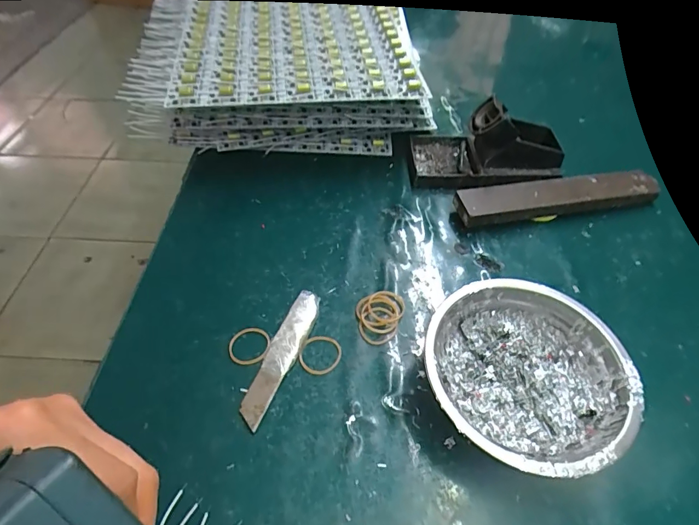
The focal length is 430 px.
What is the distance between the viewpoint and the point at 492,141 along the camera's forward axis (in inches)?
15.68

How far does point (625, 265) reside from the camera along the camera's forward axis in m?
0.364

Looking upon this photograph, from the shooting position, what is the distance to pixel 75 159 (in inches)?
57.74

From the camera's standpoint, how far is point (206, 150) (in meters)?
0.449

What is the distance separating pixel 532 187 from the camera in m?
0.395

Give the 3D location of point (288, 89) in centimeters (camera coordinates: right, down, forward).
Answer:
(-5.6, -16.0, 39.4)

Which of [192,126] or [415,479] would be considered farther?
[192,126]

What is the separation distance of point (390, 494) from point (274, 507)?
0.222ft

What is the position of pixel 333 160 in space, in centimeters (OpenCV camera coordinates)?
(-1.7, -10.7, 44.9)

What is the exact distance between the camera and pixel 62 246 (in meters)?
1.308

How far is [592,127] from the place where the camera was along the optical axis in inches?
21.09

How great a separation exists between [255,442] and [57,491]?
15.5 centimetres

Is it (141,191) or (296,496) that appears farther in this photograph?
(141,191)

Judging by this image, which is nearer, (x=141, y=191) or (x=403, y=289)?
(x=403, y=289)

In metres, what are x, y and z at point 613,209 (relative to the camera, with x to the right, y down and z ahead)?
(0.249, -0.050, 0.401)

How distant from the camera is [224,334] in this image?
0.323m

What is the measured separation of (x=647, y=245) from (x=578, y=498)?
0.782 feet

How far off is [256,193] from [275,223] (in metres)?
0.043

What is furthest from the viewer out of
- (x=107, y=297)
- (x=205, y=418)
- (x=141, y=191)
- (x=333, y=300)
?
(x=141, y=191)

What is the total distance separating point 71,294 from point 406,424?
1.350 m

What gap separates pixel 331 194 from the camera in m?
0.421

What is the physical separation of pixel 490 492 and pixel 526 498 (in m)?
0.021

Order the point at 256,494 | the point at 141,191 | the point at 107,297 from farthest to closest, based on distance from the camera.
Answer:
the point at 141,191 → the point at 107,297 → the point at 256,494
